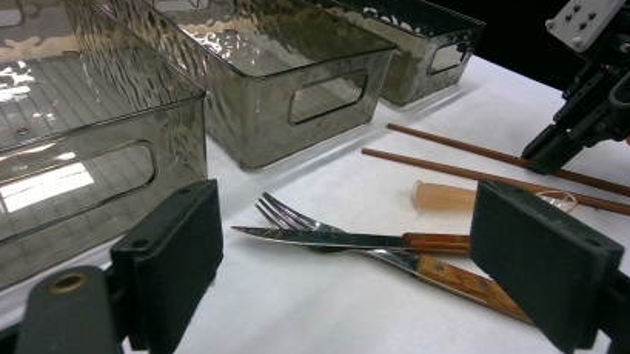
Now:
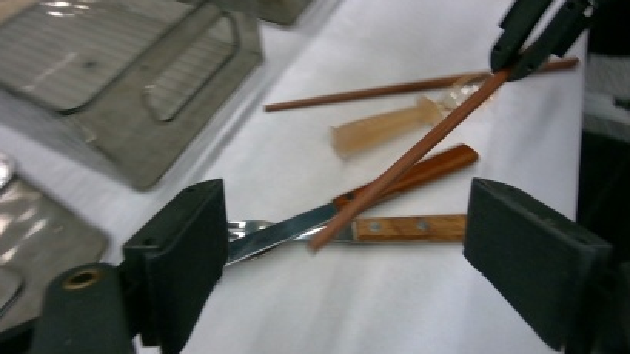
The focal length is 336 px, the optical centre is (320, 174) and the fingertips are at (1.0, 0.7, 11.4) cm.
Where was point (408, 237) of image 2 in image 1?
[467, 289]
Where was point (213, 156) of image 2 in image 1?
[309, 168]
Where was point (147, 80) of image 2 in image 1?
[299, 87]
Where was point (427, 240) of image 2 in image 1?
[484, 301]
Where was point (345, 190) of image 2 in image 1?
[417, 231]
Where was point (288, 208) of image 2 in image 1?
[360, 228]
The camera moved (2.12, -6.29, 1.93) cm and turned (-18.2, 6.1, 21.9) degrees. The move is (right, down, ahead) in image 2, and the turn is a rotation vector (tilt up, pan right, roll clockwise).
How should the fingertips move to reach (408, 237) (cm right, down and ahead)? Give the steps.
In image 1: (467, 289)
Lens distortion: small
Without the rotation = (467, 289) rotated by (18.2, -6.1, -21.9) degrees = (433, 127)
Shift in y = 127 - 237 = -110 px
Pixels from centre = 127 - 174 = -47 px
Depth = (focal length * move down - pixels from centre * move ahead) / shift = (336 * (-6.29) - (-47) * 1.93) / (-110) = (-2113.44 - (-90.71)) / (-110) = -2022.73 / (-110) = 18.4 cm
Right of the camera = (x - centre x) * depth / focal length = (408 - 320) * 18.4 / 336 = 4.8 cm
Down from the camera = (y - centre y) * depth / focal length = (237 - 174) * 18.4 / 336 = 3.4 cm
From the fingertips = (right, down, depth) - fingertips = (4.8, 3.4, 18.4) - (1.0, 0.7, 11.4) = (3.8, 2.7, 7.0) cm
Between the fingers? no
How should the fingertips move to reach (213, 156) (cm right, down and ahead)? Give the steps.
In image 1: (309, 168)
Lens distortion: small
Without the rotation = (309, 168) rotated by (18.2, -6.1, -21.9) degrees = (249, 71)
Shift in y = 71 - 156 = -85 px
Pixels from centre = 71 - 174 = -103 px
Depth = (focal length * move down - pixels from centre * move ahead) / shift = (336 * (-6.29) - (-103) * 1.93) / (-85) = (-2113.44 - (-198.79)) / (-85) = -1914.65 / (-85) = 22.5 cm
Right of the camera = (x - centre x) * depth / focal length = (213 - 320) * 22.5 / 336 = -7.2 cm
Down from the camera = (y - centre y) * depth / focal length = (156 - 174) * 22.5 / 336 = -1.2 cm
From the fingertips = (right, down, depth) - fingertips = (-7.2, -1.2, 22.5) - (1.0, 0.7, 11.4) = (-8.2, -1.9, 11.1) cm
Between the fingers? no
